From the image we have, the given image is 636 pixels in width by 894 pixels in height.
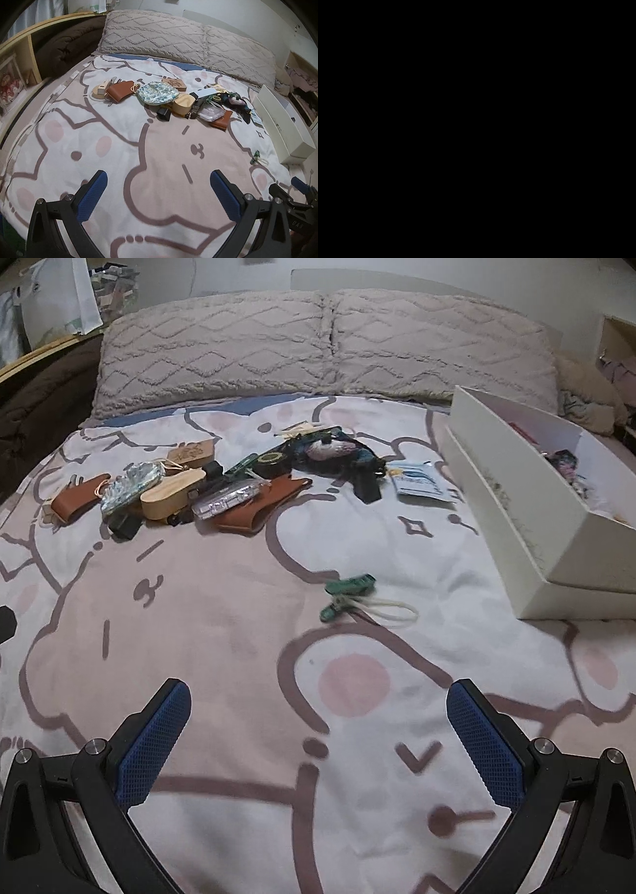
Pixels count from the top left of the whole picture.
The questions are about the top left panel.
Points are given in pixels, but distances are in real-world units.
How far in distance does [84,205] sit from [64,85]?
14.83 inches

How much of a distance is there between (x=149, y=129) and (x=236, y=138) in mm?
220

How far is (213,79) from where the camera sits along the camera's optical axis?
43.3 centimetres

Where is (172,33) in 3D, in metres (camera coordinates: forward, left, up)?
(0.513, -0.089, 0.595)

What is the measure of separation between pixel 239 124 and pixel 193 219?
286 mm

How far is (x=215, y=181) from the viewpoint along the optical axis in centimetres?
9.7

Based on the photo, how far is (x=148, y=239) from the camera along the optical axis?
0.126m

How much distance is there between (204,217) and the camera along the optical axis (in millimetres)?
152

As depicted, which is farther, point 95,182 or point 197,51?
point 197,51

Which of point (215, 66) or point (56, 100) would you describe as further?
point (215, 66)

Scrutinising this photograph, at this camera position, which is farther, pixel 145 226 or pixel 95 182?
pixel 145 226

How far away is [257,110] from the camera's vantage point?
0.381 meters

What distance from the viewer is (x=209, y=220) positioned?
147 millimetres

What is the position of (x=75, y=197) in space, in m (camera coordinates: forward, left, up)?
(0.063, 0.057, -0.043)

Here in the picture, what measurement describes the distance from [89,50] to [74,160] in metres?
0.652

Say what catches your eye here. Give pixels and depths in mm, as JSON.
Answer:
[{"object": "oval wooden box", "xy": [183, 104], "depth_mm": 277}, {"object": "blue-and-white patterned fabric pouch", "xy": [159, 93], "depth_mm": 309}, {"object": "small black cube", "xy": [163, 114], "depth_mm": 268}, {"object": "cartoon-print blanket", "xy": [111, 143], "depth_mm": 214}, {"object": "brown leather pouch", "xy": [118, 91], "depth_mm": 283}]

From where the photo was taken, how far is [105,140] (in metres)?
0.215

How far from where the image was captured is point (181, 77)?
0.445m
